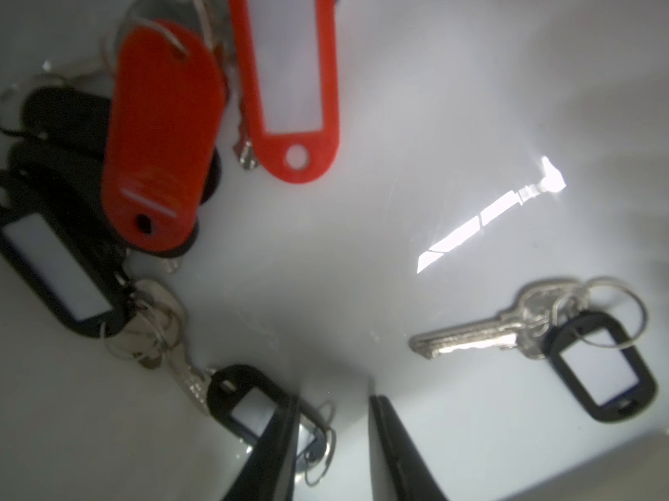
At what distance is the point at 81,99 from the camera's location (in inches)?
2.82

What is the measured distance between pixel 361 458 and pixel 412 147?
111mm

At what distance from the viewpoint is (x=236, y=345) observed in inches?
3.83

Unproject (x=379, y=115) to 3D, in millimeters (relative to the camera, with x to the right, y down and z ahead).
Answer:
(11, -31, 69)

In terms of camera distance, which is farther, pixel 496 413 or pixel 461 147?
pixel 496 413

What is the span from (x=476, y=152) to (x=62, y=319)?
0.430ft

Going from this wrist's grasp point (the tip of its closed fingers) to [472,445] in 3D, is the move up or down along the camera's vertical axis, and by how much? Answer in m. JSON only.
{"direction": "down", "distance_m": 0.019}

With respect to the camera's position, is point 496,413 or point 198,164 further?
point 496,413

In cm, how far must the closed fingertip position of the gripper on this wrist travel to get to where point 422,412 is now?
3.1

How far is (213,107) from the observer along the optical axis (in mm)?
66

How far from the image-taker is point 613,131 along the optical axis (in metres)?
0.066

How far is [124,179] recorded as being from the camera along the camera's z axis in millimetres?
71

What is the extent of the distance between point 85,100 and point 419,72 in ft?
0.271

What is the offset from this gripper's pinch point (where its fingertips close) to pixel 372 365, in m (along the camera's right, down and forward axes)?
(0.010, -0.014, 0.001)

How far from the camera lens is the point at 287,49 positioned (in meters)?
0.063

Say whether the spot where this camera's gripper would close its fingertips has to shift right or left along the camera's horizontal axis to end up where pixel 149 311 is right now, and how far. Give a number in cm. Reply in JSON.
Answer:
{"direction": "left", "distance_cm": 6.3}

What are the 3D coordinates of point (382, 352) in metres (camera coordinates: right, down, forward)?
(0.016, 0.032, 0.094)

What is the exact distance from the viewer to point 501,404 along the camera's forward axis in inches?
3.86

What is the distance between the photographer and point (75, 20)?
6.9 cm

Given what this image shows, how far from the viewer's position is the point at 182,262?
0.088 meters

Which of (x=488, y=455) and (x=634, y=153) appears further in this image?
(x=488, y=455)

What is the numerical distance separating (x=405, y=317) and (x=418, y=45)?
69 millimetres

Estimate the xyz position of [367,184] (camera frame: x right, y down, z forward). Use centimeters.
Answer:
(0.9, -1.7, 7.5)

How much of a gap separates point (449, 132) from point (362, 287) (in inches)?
1.84

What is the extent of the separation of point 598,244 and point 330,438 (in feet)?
0.353
